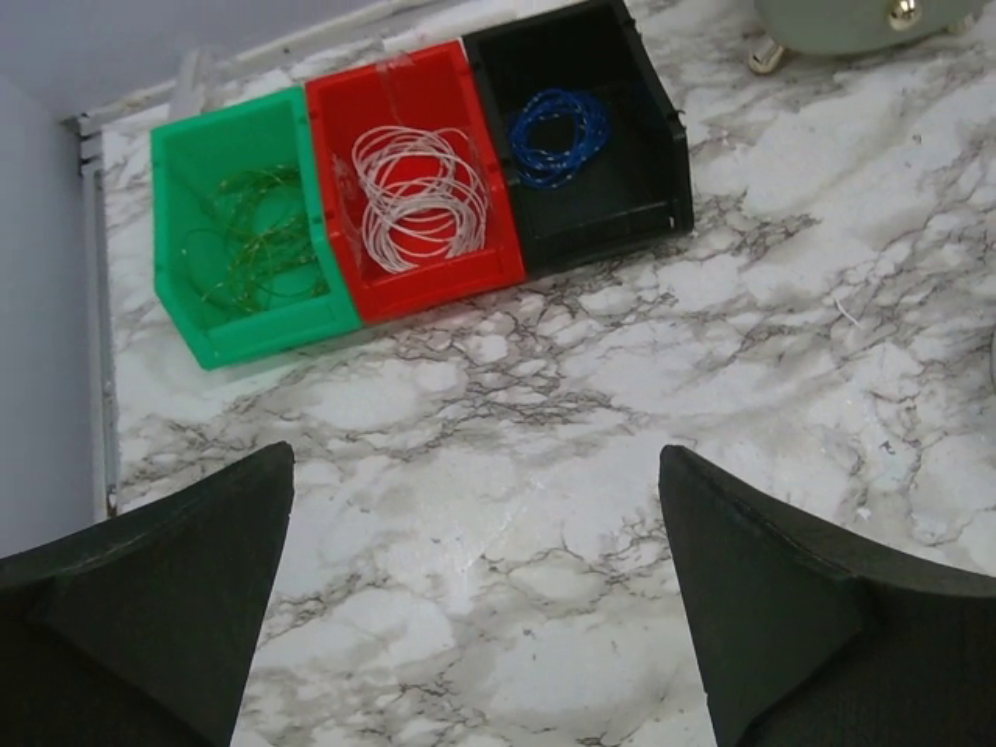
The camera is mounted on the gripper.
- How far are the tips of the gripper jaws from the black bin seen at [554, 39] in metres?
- 0.414 m
